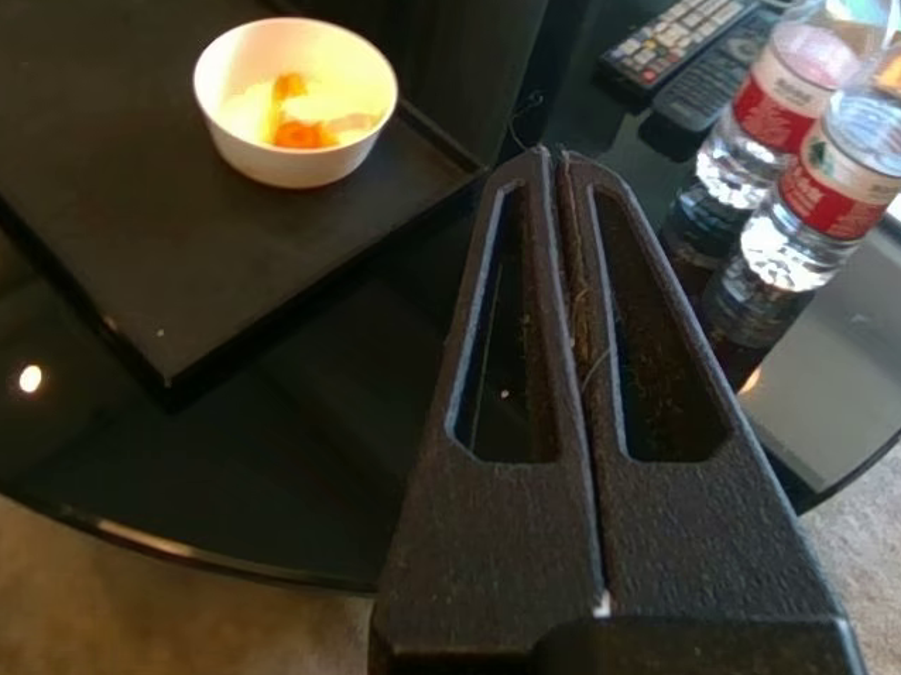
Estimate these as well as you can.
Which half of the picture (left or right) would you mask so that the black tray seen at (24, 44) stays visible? right
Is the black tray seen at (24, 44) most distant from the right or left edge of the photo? right
